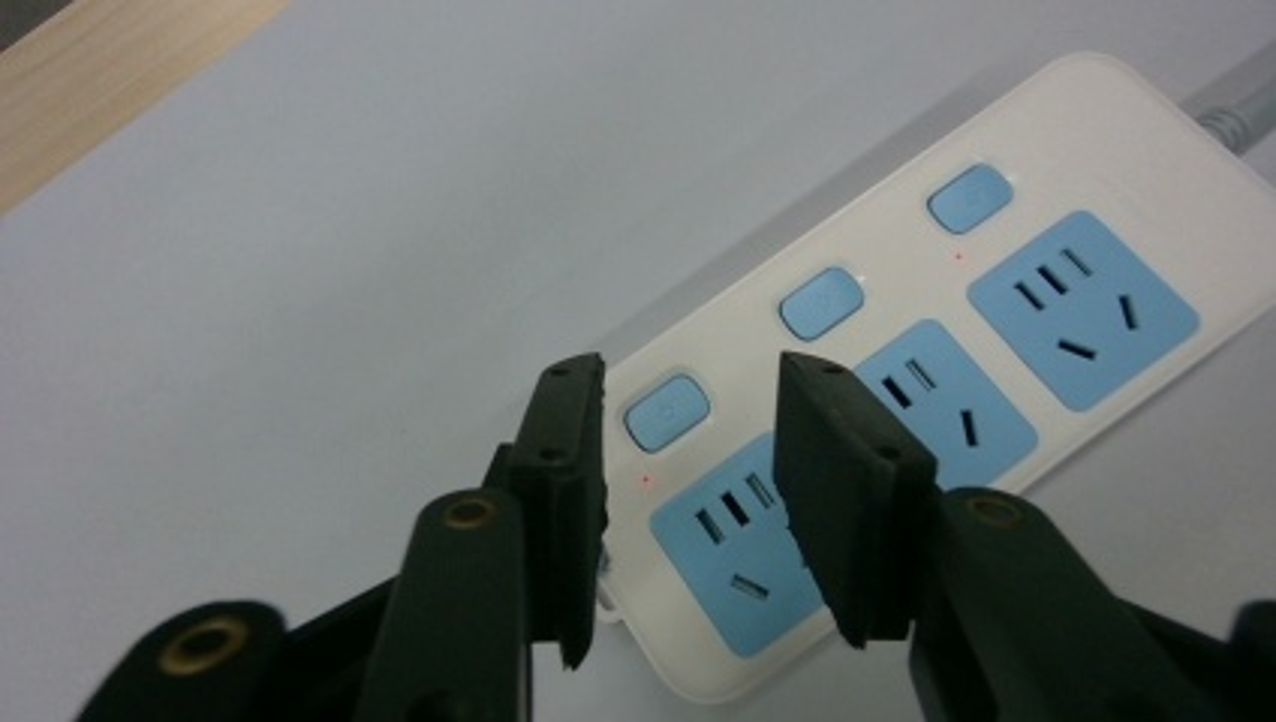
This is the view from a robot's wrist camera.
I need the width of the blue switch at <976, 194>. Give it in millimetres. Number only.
11
